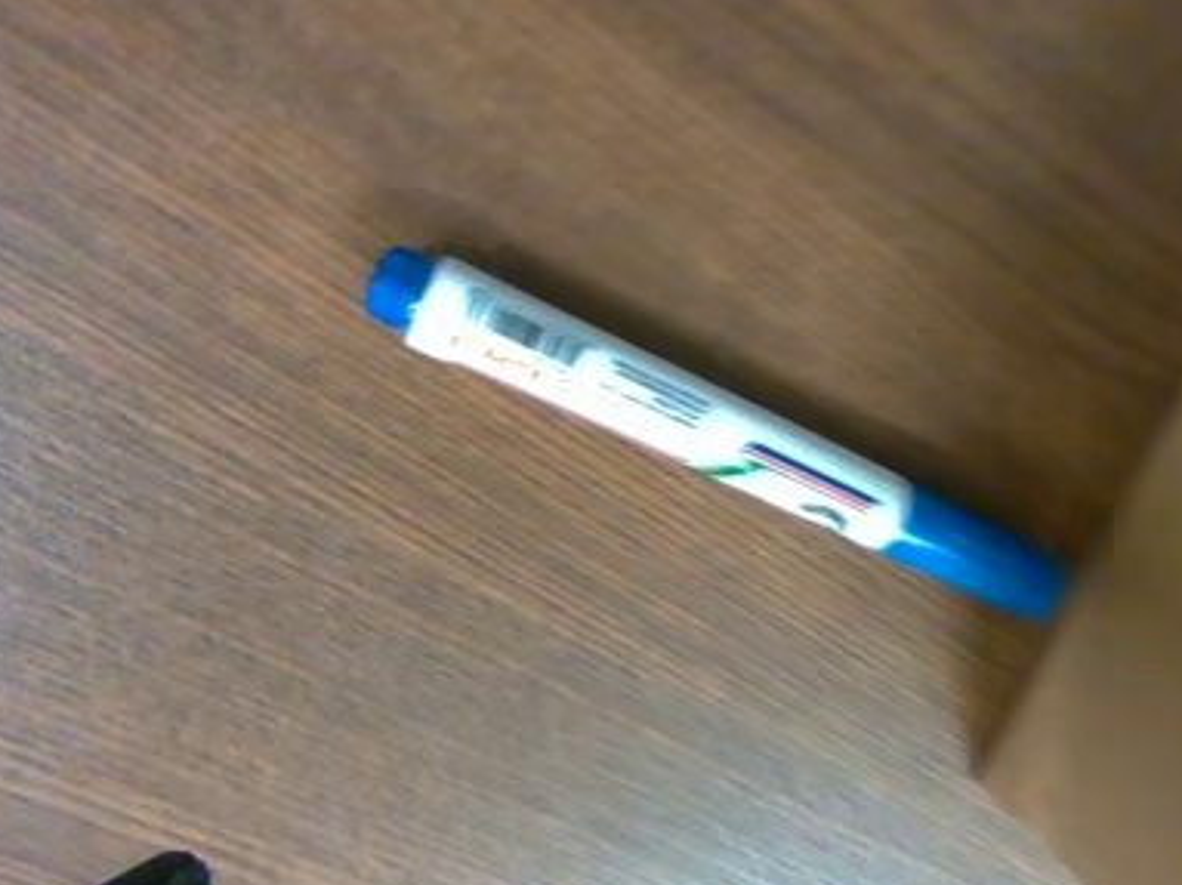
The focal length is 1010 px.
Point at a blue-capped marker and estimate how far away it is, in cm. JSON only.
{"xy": [476, 325], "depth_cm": 16.0}
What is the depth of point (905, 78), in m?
0.184
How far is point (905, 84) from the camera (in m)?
0.184
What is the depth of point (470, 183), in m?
0.170
